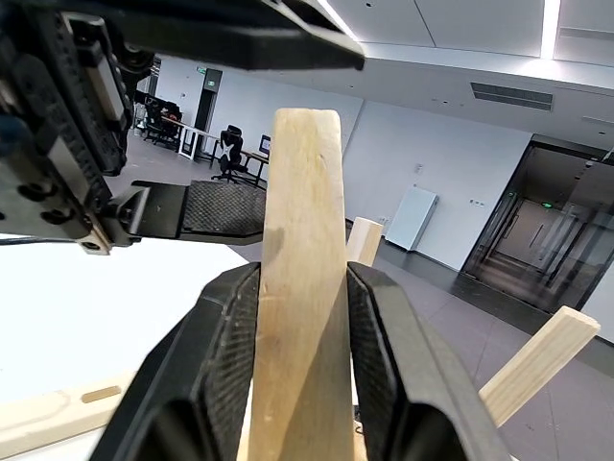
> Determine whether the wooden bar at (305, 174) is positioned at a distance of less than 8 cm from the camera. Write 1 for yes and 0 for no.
0
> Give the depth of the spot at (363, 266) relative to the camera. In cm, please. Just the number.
9.7
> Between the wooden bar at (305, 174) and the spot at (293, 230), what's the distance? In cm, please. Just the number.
2.3
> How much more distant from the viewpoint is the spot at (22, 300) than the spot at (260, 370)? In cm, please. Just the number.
25.4
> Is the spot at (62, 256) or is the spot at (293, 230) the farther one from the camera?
spot at (62, 256)
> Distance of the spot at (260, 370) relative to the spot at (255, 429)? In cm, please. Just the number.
1.5
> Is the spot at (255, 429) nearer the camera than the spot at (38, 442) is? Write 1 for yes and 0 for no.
1
